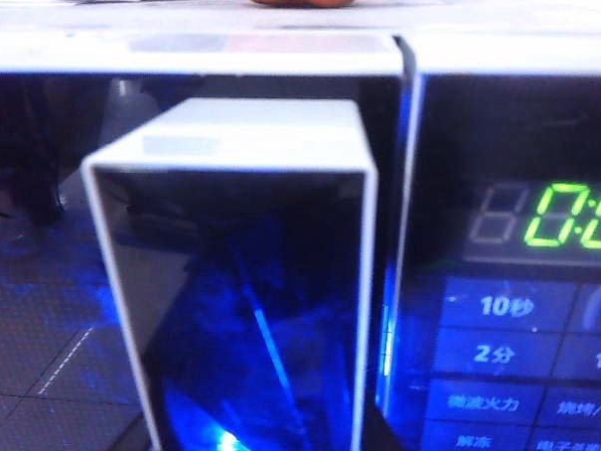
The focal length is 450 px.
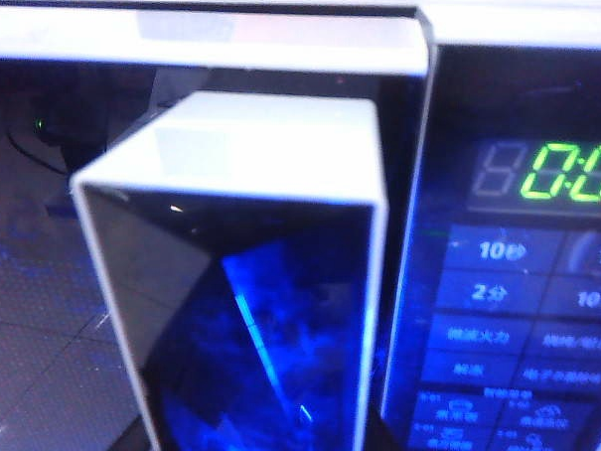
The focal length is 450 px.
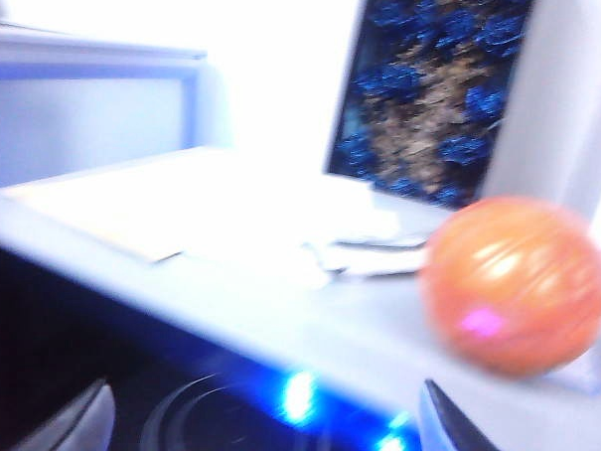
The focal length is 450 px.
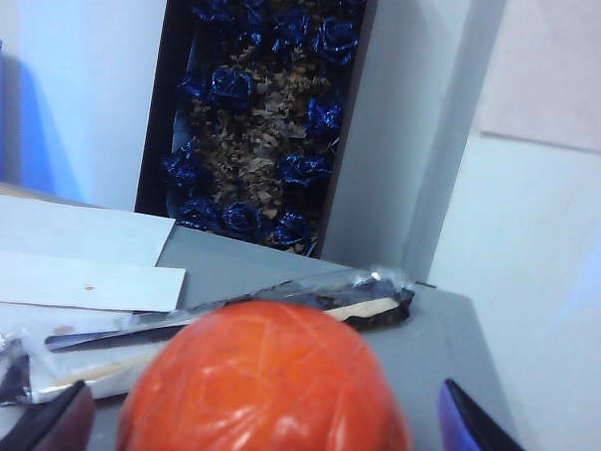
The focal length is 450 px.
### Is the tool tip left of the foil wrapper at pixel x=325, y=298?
Yes.

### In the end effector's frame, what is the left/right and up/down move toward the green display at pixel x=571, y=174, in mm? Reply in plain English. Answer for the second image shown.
Go 69 mm right and 34 mm up.

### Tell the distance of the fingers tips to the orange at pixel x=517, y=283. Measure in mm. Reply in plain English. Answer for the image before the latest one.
That's about 118 mm.

